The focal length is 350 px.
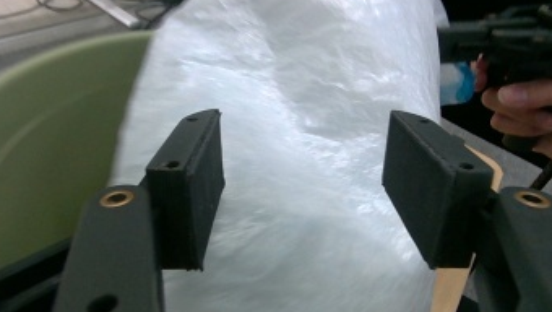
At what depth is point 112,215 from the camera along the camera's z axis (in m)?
0.066

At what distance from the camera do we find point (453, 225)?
0.263 feet

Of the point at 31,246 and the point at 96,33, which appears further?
the point at 96,33

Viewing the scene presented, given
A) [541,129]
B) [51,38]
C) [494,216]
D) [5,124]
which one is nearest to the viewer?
[494,216]

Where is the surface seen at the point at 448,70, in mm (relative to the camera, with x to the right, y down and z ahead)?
(129, -63, 256)

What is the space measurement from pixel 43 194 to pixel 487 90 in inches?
13.02

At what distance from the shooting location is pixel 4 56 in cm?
147.8

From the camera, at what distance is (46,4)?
1800 mm

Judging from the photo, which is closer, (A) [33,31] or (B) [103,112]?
(B) [103,112]

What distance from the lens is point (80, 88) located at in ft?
0.720

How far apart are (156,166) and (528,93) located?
0.868 ft

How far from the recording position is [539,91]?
23.7cm

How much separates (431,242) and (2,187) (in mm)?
203

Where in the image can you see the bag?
(306,116)

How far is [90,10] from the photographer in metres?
1.831

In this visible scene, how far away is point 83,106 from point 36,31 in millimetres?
1793

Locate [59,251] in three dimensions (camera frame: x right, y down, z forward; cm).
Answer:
(-4.3, 1.9, 7.1)

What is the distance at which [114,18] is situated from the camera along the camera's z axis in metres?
1.812
